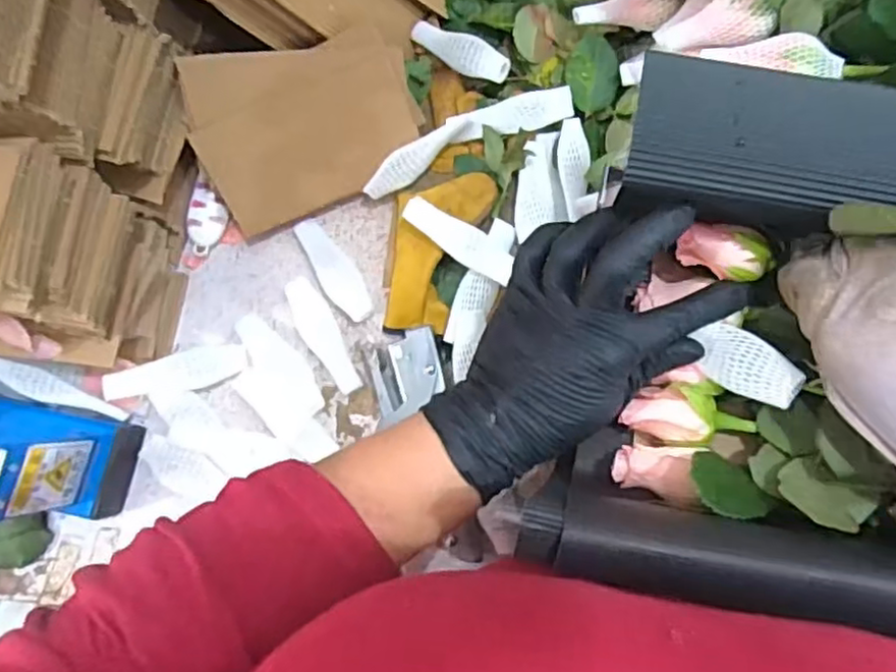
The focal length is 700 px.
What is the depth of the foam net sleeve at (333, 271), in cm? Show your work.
Endpoints: (302, 221), (367, 318)
True size ≈ 8.3 cm
Apparent size = sqrt((367 - 302)^2 + (318 - 221)^2) = 117 px
Depth = focal length * true size / apparent size = 700 * 8.3 / 117 = 49.7 cm
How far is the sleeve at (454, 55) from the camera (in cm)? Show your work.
Endpoints: (410, 35), (510, 68)
True size ≈ 7.6 cm
Apparent size = sqrt((510 - 410)^2 + (68 - 35)^2) = 105 px
Depth = focal length * true size / apparent size = 700 * 7.6 / 105 = 50.7 cm
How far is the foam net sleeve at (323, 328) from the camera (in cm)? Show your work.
Endpoints: (295, 277), (347, 394)
True size ≈ 9.0 cm
Apparent size = sqrt((347 - 295)^2 + (394 - 277)^2) = 128 px
Depth = focal length * true size / apparent size = 700 * 9.0 / 128 = 49.2 cm
